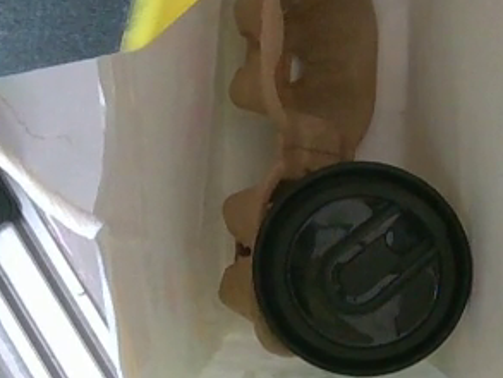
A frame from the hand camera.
(1) In the OpenGL convention, where the camera looks down the negative z axis, which object has a z value nearer to zero, the brown pulp carrier or the takeout coffee? Return JSON.
Solution: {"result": "the takeout coffee"}
(2) Which vertical edge of the picture, left or right, is furthest from the takeout coffee? Return JSON.
Solution: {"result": "left"}
(3) Would a person facing the camera need to reach to their left to get the takeout coffee? Return JSON.
Solution: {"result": "yes"}
(4) A rope from the camera is just long enough to reach the takeout coffee. Would it reach the brown pulp carrier too? Return JSON.
Solution: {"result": "no"}
